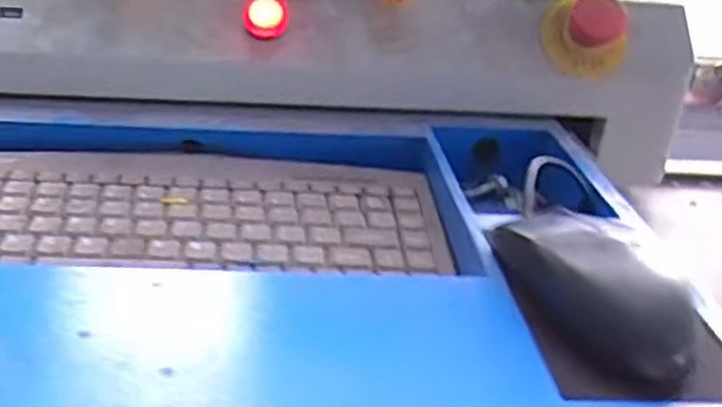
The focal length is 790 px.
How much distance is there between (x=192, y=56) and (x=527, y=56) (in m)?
0.233

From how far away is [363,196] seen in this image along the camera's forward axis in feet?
1.542

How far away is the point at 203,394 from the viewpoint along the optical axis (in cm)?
31.1

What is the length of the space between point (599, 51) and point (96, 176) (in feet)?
1.107

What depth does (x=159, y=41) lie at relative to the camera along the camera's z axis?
51.3 centimetres

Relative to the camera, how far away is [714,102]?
1328 millimetres

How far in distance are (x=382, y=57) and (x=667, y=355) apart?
28.9cm

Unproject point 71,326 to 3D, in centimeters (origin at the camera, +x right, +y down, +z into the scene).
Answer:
(-12.2, 5.2, 32.5)

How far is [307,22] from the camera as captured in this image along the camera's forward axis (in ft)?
1.718

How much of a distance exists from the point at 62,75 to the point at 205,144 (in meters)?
0.108

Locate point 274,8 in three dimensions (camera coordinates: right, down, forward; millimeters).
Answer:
(-57, -129, 517)

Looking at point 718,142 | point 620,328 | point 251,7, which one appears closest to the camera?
point 620,328

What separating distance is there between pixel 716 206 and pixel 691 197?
1.8 centimetres

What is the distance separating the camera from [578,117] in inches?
22.46

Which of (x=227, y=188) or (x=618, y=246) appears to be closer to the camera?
(x=618, y=246)

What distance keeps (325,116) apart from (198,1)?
116 millimetres

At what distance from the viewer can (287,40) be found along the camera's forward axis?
1.724 feet

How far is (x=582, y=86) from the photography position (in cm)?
56.0

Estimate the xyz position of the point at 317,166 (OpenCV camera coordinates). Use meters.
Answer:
(-0.027, -0.023, 0.496)

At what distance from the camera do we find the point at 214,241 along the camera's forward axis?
1.360 feet

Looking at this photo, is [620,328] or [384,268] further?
[384,268]

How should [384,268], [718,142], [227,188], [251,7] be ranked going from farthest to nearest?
1. [718,142]
2. [251,7]
3. [227,188]
4. [384,268]
